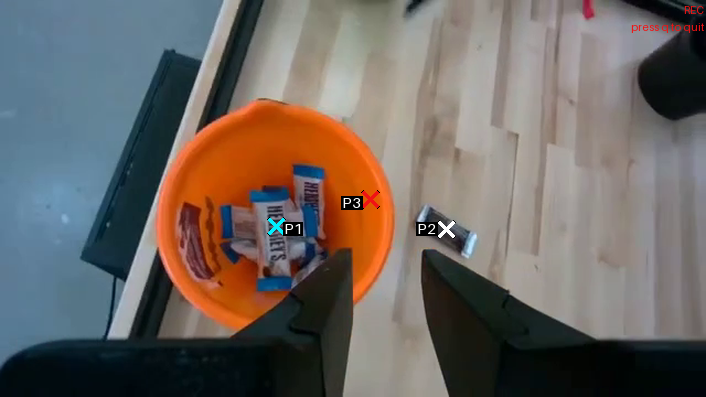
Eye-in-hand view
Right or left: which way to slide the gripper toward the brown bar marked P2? Right!
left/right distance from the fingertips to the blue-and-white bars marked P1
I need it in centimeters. Estimate: 8.3 centimeters left.
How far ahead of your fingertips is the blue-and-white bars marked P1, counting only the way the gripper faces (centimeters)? That'd be 20.2 centimeters.
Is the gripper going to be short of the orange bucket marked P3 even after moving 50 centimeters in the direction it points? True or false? false
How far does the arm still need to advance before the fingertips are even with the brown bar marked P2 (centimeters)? Roughly 28.8 centimeters ahead of the tips.
